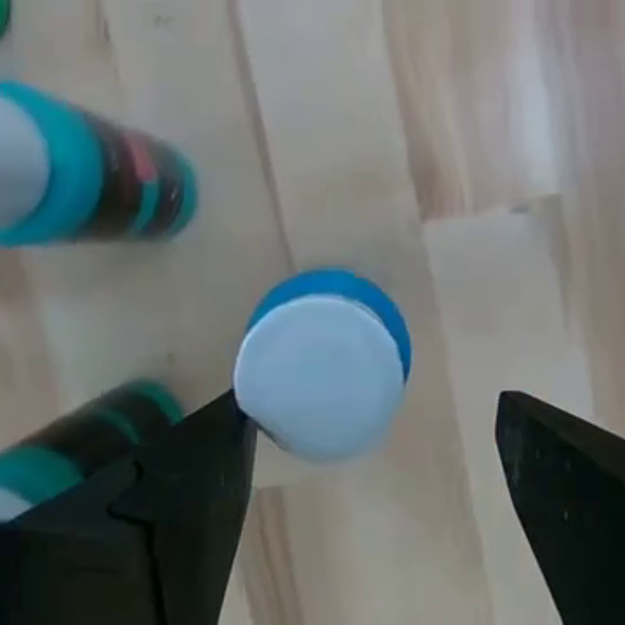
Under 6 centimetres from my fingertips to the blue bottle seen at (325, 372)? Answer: Yes.
